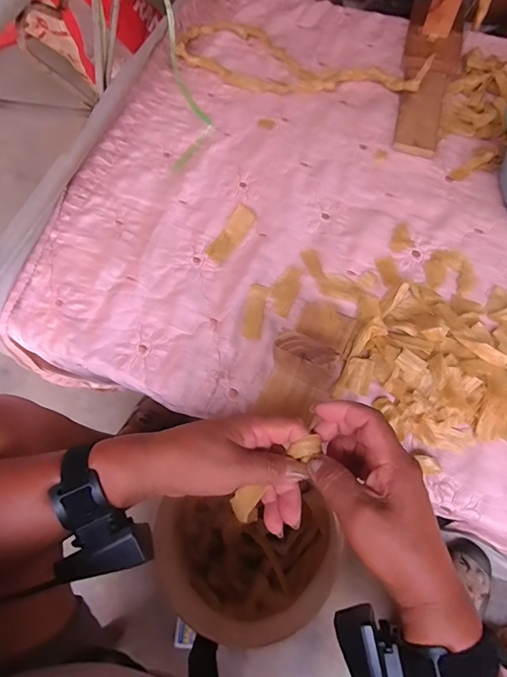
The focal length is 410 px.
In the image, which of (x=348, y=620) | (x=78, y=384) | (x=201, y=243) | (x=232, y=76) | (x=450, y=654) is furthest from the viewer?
(x=78, y=384)

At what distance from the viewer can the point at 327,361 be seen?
1.341 feet

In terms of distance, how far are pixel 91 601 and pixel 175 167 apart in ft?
2.509

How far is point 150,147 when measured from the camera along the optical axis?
2.103 ft

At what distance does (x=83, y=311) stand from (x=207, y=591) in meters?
0.438

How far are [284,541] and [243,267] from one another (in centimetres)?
42.6

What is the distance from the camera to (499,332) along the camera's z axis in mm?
504

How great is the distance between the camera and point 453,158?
0.617 m

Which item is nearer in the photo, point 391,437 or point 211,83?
point 391,437

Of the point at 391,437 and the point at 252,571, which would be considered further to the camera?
the point at 252,571

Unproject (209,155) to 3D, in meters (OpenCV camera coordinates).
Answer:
(-0.067, -0.277, 0.626)

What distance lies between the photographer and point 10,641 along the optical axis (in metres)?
0.370

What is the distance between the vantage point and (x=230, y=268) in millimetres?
554

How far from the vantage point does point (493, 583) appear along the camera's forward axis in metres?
0.697

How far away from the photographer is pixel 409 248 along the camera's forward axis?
1.839 ft

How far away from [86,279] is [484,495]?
0.550 metres

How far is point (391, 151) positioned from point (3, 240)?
0.562 metres

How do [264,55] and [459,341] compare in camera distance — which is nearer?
[459,341]

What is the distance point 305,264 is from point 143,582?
0.655 m

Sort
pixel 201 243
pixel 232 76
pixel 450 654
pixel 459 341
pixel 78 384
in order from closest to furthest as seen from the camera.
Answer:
pixel 450 654, pixel 459 341, pixel 201 243, pixel 232 76, pixel 78 384

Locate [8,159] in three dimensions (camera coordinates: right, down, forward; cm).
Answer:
(-75.0, -54.9, 126.2)

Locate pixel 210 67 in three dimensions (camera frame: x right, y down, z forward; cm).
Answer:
(-7.2, -45.1, 68.6)

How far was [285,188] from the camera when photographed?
60.2cm
